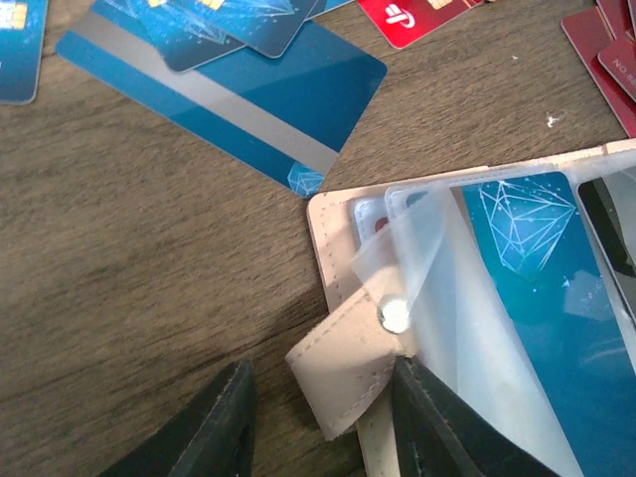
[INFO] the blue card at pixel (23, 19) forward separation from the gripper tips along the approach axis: 5.4 cm
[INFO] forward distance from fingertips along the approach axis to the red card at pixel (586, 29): 9.1 cm
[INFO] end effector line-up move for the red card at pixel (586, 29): 9.7 cm right / 8.3 cm up
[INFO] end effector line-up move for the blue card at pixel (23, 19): 8.5 cm left / 8.3 cm up
